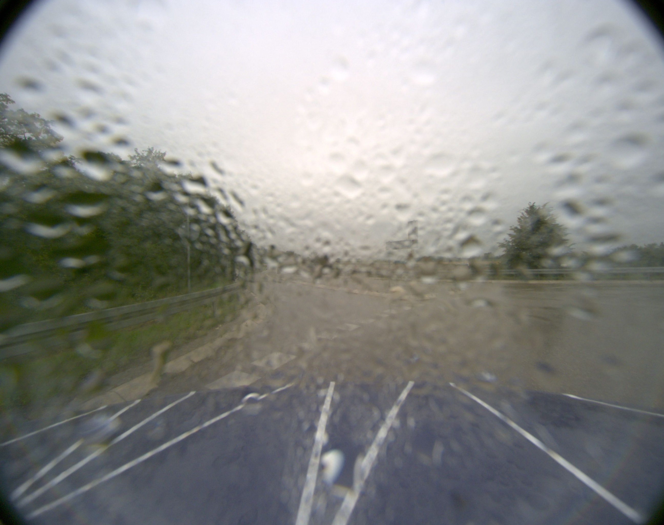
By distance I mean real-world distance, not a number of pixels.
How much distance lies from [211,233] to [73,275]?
18431 mm

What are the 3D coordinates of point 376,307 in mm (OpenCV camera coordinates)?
(1650, 1612, 8959)

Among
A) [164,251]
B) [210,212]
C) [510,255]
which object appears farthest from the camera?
[210,212]

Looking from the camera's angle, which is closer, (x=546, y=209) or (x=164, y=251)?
(x=164, y=251)

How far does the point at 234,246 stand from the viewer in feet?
163

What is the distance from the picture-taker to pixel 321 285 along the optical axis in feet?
54.3

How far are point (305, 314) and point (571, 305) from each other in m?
9.31

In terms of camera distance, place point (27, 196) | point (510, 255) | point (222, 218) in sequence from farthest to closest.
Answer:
point (222, 218) → point (510, 255) → point (27, 196)

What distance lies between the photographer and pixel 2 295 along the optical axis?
15.4 feet

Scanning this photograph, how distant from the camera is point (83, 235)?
28.8 feet

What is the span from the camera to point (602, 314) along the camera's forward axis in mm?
6916

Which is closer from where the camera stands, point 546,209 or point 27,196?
point 27,196

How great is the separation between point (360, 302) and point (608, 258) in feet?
79.8

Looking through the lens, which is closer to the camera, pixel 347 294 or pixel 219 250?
pixel 347 294

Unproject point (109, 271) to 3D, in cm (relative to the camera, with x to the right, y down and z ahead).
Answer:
(-1119, 31, 1163)

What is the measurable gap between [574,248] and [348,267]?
94.7 ft

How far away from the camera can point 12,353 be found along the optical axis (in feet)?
7.60

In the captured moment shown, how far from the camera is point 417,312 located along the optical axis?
7.79m

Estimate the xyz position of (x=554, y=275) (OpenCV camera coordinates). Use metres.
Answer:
(14.61, 0.66, 15.43)

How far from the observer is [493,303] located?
9155mm

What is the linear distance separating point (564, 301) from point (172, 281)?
21.6 m

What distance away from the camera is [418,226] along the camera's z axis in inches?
448

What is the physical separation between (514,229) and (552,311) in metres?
16.9
